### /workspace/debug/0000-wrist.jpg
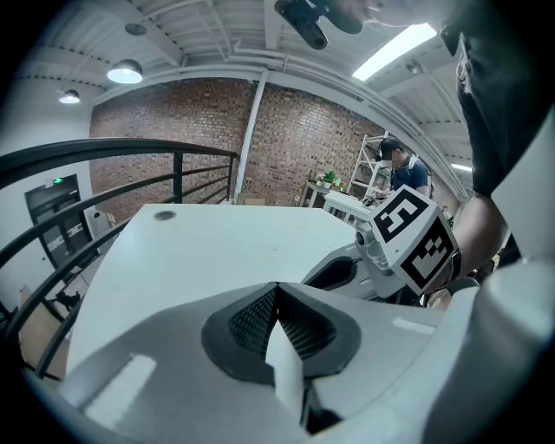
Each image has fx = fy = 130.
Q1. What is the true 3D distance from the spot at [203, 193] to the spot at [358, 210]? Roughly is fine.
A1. Roughly 9 feet in a straight line.

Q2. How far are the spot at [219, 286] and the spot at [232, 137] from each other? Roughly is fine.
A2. It comes to 8 feet.

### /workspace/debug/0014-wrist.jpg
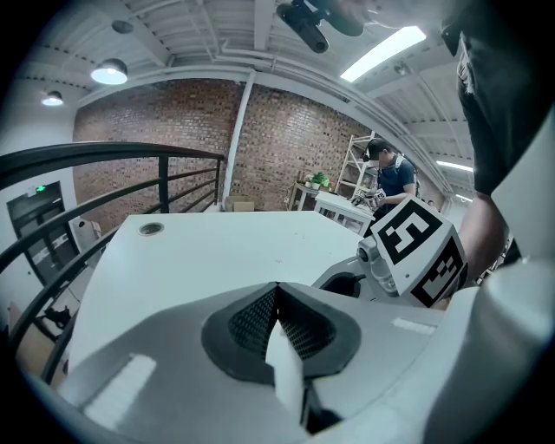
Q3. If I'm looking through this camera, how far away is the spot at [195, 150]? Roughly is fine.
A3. Roughly 3 feet.

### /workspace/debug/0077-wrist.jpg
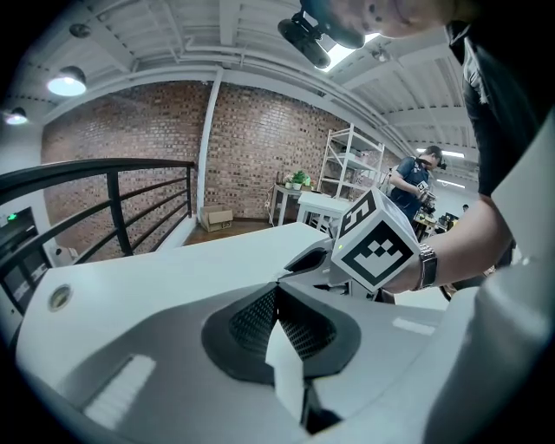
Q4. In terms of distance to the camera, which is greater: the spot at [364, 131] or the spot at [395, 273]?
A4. That would be the spot at [364, 131].

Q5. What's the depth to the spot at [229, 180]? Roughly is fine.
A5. It's 7 feet away.

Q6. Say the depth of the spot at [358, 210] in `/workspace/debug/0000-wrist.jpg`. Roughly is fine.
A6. Roughly 4 feet.

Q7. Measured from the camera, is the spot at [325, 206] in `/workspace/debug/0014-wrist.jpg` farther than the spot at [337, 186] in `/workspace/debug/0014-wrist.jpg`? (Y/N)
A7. N.

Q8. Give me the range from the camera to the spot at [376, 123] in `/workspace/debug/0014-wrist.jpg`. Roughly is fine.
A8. It's about 7 feet away.

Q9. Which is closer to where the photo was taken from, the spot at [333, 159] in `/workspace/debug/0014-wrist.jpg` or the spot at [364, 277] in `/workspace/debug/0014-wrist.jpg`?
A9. The spot at [364, 277] in `/workspace/debug/0014-wrist.jpg` is in front.

